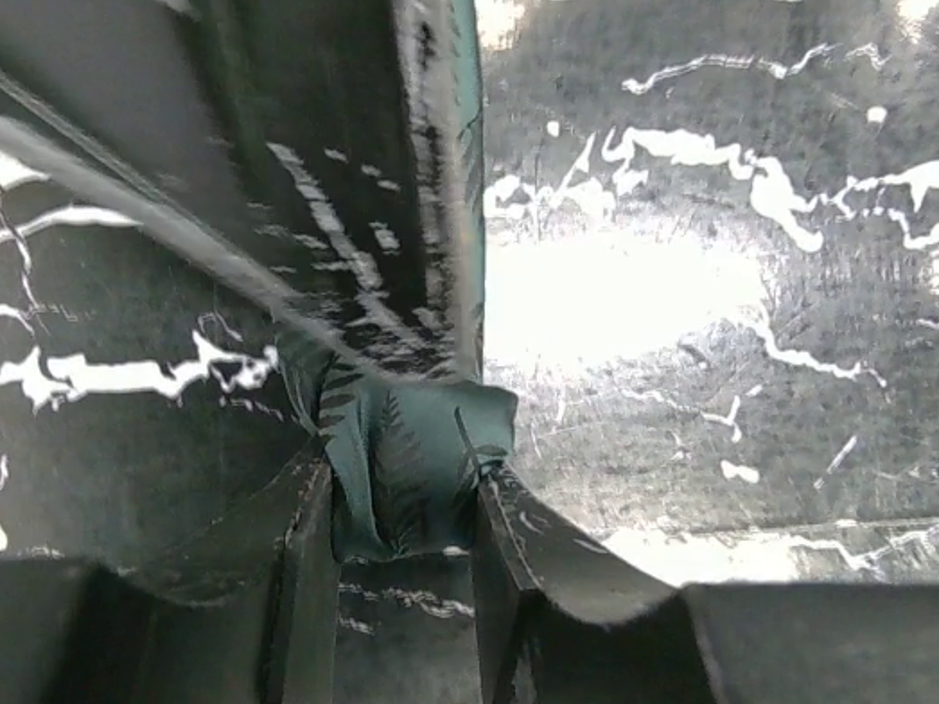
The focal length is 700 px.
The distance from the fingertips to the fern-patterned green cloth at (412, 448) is 13 mm.
